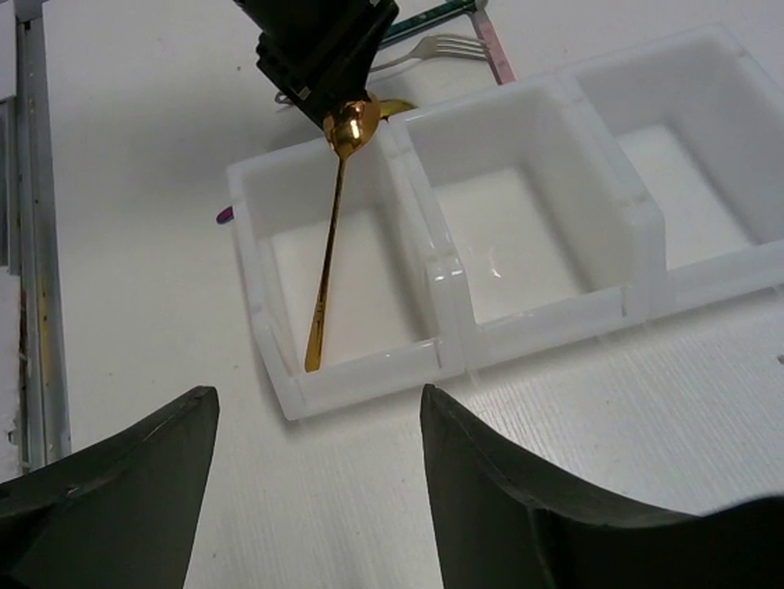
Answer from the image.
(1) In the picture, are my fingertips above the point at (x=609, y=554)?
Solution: Yes.
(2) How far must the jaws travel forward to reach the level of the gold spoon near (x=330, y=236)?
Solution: Close to 23.8 cm.
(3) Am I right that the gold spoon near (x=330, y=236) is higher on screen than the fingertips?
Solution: Yes.
